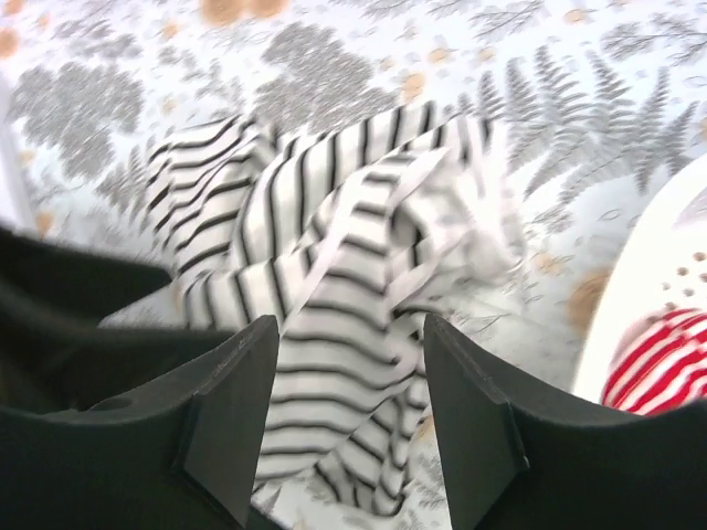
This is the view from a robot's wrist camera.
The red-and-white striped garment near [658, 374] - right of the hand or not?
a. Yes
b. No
a. Yes

